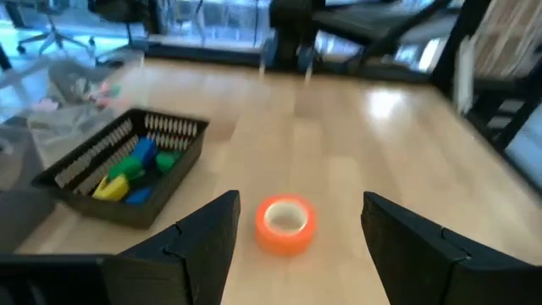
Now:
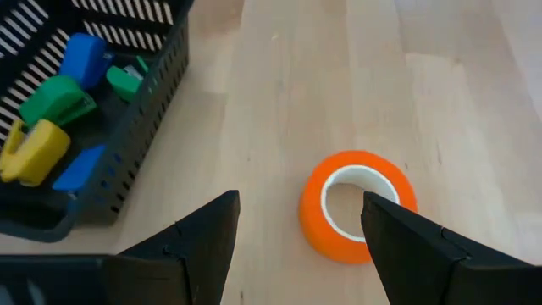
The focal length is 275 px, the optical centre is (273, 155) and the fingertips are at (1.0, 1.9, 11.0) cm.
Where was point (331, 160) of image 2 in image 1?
[272, 198]
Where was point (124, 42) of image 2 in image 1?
[166, 144]
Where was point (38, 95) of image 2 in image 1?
[119, 164]
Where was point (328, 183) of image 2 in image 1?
[269, 209]
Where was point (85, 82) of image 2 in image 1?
[143, 161]
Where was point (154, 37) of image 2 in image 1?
[184, 142]
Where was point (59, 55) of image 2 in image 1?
[132, 147]
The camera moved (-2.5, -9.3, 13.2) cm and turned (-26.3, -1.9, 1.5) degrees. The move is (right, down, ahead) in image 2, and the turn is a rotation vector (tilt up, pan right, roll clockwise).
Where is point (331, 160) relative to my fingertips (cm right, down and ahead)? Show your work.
In image 1: (272, 198)
Lens distortion: small
Corrected for the turn = (272, 198) rotated by (26.3, 1.9, -1.5) degrees = (281, 69)
Disparity in y = 69 - 160 = -91 px
Pixels from centre = 69 - 155 = -86 px
Depth = (focal length × move down - pixels from centre × move ahead) / disparity = (275 × (-9.3) - (-86) × 13.2) / (-91) = (-2557.5 - (-1135.2)) / (-91) = -1422.3 / (-91) = 15.6 cm
Right of the camera = (x - centre x) × depth / focal length = (331 - 273) × 15.6 / 275 = 3.3 cm
Down from the camera = (y - centre y) × depth / focal length = (160 - 155) × 15.6 / 275 = 0.3 cm
From the fingertips = (right, down, depth) - fingertips = (3.3, 0.3, 15.6) - (1.0, 1.9, 11.0) = (2.3, -1.6, 4.6) cm
Between the fingers? no
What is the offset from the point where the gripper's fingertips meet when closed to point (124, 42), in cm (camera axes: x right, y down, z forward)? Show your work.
In image 1: (166, 144)
Lens distortion: small
Corrected for the turn = (166, 144) rotated by (26.3, 1.9, -1.5) degrees = (161, 10)
Disparity in x = 161 - 124 = 37 px
Pixels from centre = 161 - 273 = -112 px
Depth = (focal length × move right - pixels from centre × move ahead) / disparity = (275 × (-2.5) - (-112) × 13.2) / 37 = (-687.5 - (-1478.4)) / 37 = 790.9 / 37 = 21.4 cm
Right of the camera ≈ -11.8 cm
Down from the camera ≈ -8.9 cm
From the fingertips = (right, down, depth) - fingertips = (-11.8, -8.9, 21.4) - (1.0, 1.9, 11.0) = (-12.8, -10.8, 10.4) cm
Between the fingers? no
